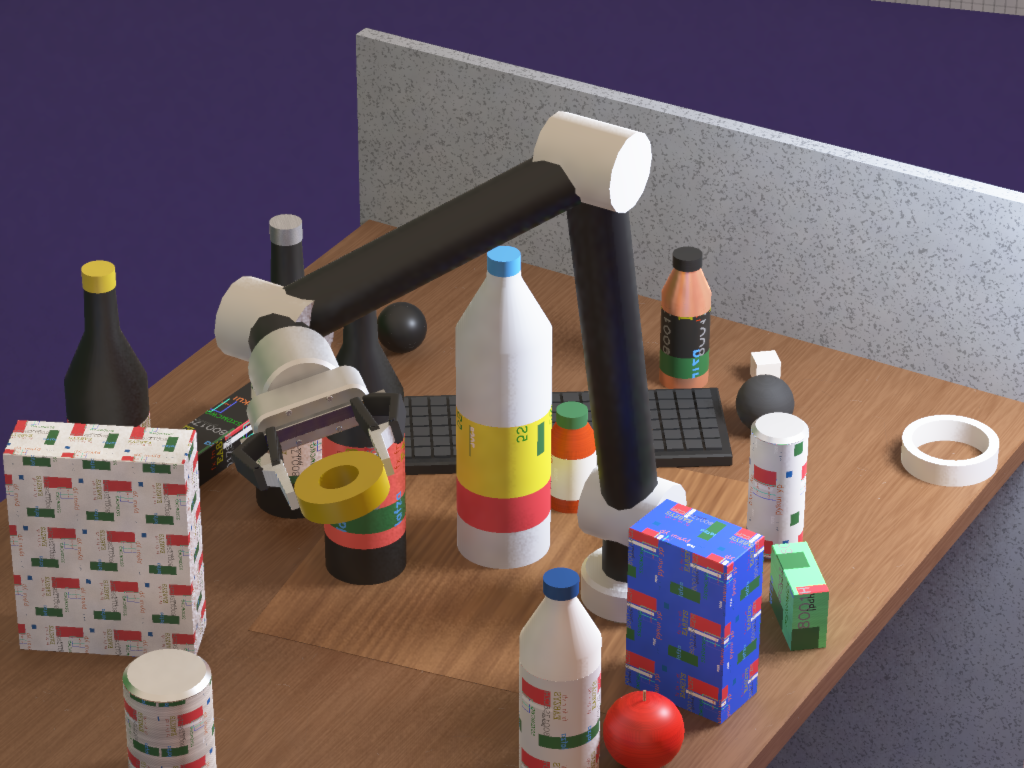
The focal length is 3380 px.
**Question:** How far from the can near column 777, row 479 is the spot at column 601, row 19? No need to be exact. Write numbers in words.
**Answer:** Two hundred seventy-nine centimetres.

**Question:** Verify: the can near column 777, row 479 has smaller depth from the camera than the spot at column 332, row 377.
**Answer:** No.

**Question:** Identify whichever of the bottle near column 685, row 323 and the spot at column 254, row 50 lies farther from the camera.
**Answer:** The spot at column 254, row 50.

